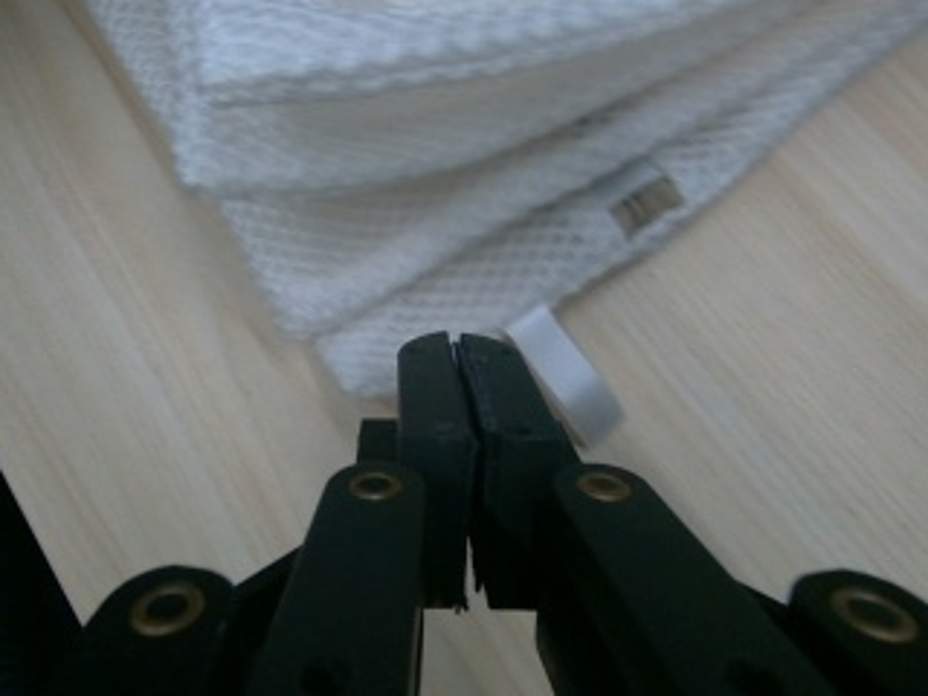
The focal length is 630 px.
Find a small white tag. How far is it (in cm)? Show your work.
Position in the image: (566, 375)
Edge pixels: (519, 319), (608, 434)
Apparent span = √((608 − 519)² + (434 − 319)²) = 145 px
Actual span ≈ 3.1 cm
Distance = focal length × actual span / apparent span = 630 × 3.1 / 145 = 13.5 cm
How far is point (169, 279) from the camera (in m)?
0.155
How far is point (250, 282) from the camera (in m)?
0.152
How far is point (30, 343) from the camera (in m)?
0.156
